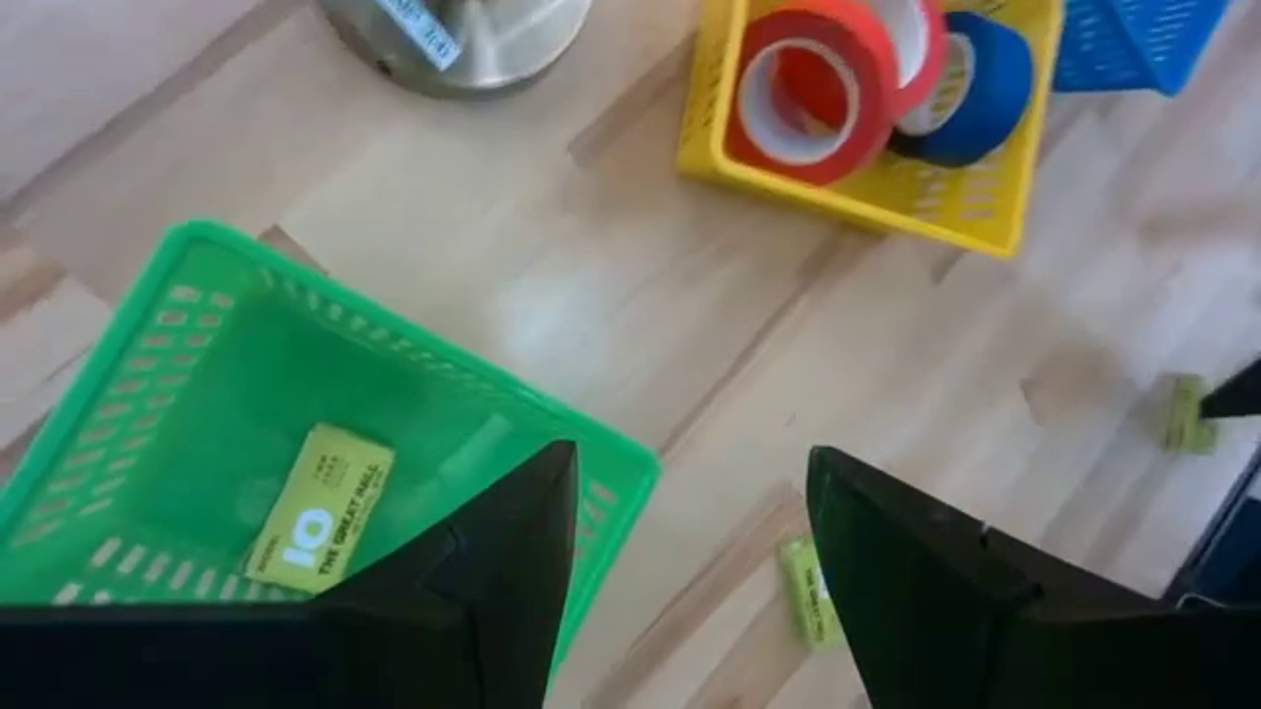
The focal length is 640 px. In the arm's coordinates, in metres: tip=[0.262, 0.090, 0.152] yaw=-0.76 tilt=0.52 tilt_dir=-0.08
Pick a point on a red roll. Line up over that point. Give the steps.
Red roll: at (812, 89)
Spot straight below the gripper: (547, 415)
Offset right in the picture ≈ 0.099 m
Offset up in the picture ≈ 0.113 m
Picture right, in the arm's axes = (cos(yaw), sin(yaw)) = (cos(-0.76), sin(-0.76)) = (0.725, -0.689)
Picture up, in the arm's axes = (-sin(yaw), cos(yaw)) = (0.689, 0.725)
Move = offset right × picture right + offset up × picture up = 0.099 × (0.725, -0.689) + 0.113 × (0.689, 0.725) = (0.150, 0.014) m
Goal = tip + move = (0.262, 0.090) + (0.150, 0.014) = (0.412, 0.104) m
Length of the move = √(0.150² + 0.014²) = 0.151 m
Already lined up (within 0.02 m)? 0.151 ≥ 0.02, so no
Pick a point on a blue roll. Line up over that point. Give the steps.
Blue roll: at (978, 87)
Spot straight below the gripper: (547, 415)
Offset right in the picture ≈ 0.177 m
Offset up in the picture ≈ 0.124 m
Picture right, in the arm's axes = (cos(yaw), sin(yaw)) = (cos(-0.76), sin(-0.76)) = (0.725, -0.689)
Picture up, in the arm's axes = (-sin(yaw), cos(yaw)) = (0.689, 0.725)
Move = offset right × picture right + offset up × picture up = 0.177 × (0.725, -0.689) + 0.124 × (0.689, 0.725) = (0.214, -0.032) m
Goal = tip + move = (0.262, 0.090) + (0.214, -0.032) = (0.476, 0.058) m
Length of the move = √(0.214² + (-0.032)²) = 0.216 m
Already lined up (within 0.02 m)? 0.216 ≥ 0.02, so no
